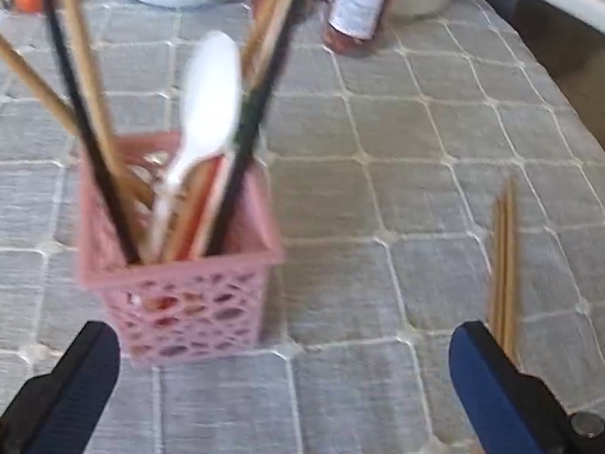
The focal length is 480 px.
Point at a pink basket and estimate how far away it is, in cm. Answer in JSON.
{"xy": [180, 311], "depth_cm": 19.5}
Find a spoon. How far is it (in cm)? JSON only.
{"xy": [215, 79], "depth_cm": 18.2}
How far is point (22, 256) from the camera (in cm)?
26.3
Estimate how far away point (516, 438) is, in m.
0.073
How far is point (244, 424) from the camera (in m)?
0.224
